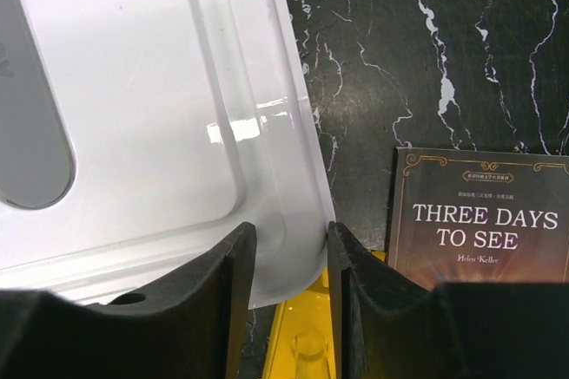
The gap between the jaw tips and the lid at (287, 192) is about 16mm.
